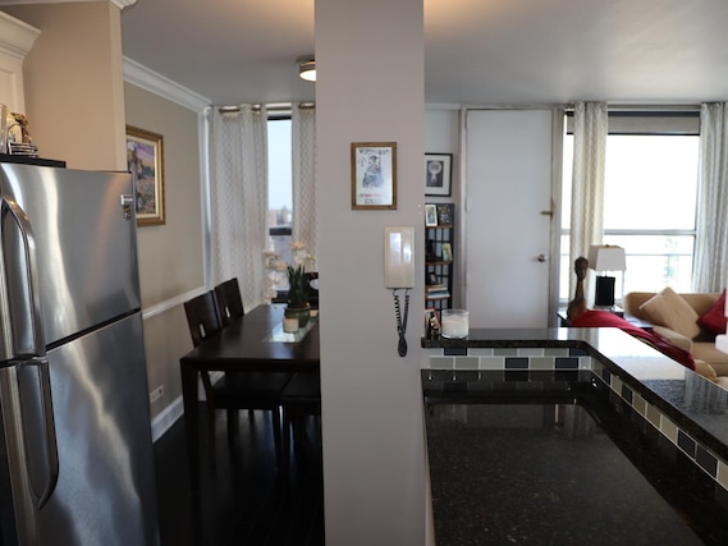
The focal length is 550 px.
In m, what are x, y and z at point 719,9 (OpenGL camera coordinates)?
(1.62, 1.20, -2.46)

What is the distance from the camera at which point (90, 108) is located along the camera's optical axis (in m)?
2.26

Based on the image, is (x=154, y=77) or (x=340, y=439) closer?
(x=340, y=439)

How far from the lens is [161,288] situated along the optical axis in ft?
12.6

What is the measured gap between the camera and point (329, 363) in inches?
79.1

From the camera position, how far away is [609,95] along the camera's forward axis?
14.6ft

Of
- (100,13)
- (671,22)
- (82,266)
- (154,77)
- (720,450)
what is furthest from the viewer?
(154,77)

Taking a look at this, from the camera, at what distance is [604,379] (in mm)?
1725

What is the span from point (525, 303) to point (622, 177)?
1.45 m

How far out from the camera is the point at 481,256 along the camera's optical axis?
4938 millimetres

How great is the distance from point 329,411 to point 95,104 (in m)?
1.57

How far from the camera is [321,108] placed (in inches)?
75.2

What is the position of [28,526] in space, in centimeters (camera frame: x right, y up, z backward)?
(-97, -73, -158)

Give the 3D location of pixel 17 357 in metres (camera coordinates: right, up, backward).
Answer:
(-0.97, -0.24, -1.54)

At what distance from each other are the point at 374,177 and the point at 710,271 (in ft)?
14.1

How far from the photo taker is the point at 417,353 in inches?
77.5

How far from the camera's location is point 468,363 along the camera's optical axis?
1912 millimetres

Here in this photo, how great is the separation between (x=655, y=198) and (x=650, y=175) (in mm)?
215

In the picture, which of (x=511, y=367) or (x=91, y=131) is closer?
(x=511, y=367)

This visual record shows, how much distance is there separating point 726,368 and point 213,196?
4.15 meters

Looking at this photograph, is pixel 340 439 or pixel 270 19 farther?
pixel 270 19

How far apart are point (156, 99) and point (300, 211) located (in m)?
1.42

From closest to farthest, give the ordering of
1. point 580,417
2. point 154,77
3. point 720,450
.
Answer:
1. point 720,450
2. point 580,417
3. point 154,77
